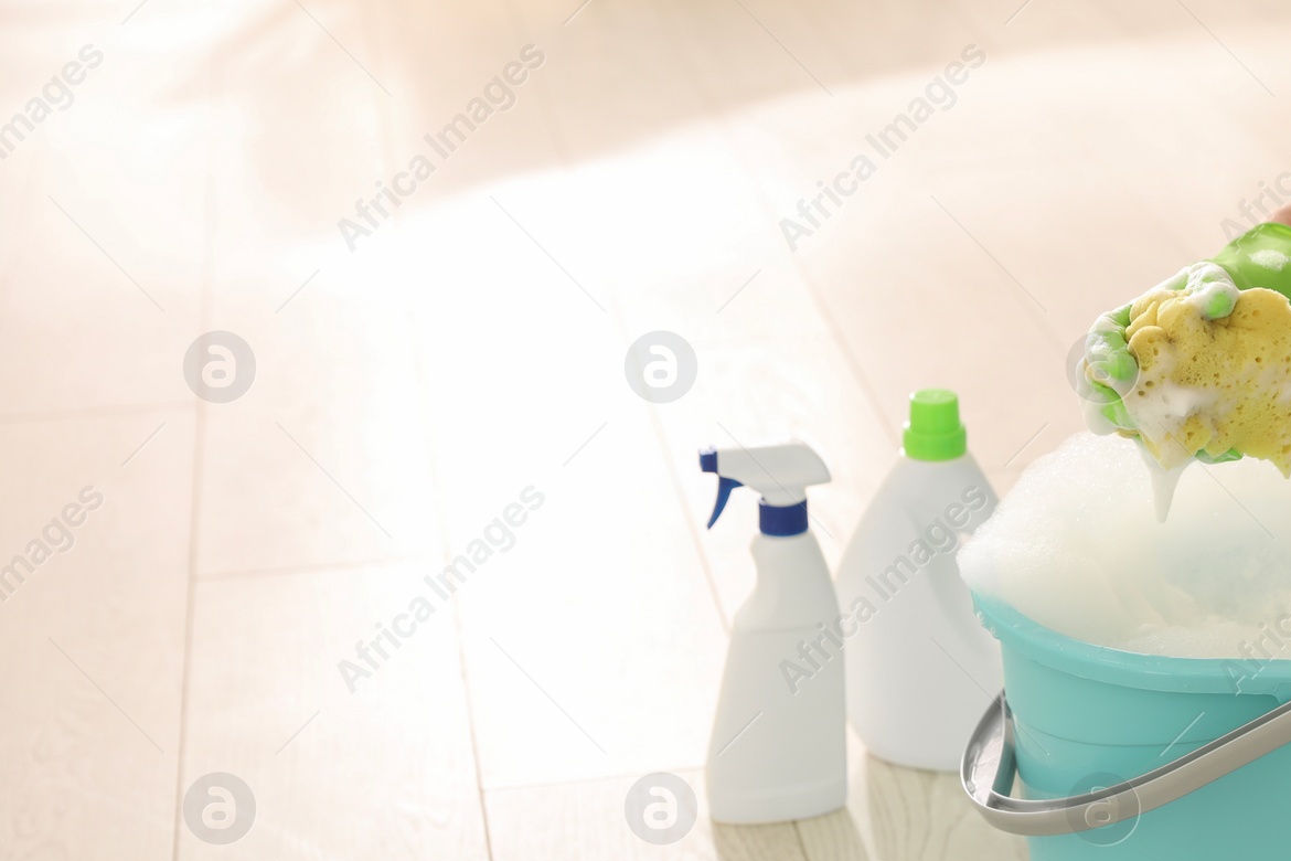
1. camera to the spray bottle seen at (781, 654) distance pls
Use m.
~1.72 meters
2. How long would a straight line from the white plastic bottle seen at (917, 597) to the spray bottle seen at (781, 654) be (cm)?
~10 centimeters
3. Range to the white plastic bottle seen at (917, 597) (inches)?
~69 inches
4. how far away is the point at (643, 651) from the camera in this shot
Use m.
~1.95 meters
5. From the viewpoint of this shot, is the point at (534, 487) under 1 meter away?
Nope
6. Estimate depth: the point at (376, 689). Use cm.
~190 centimeters
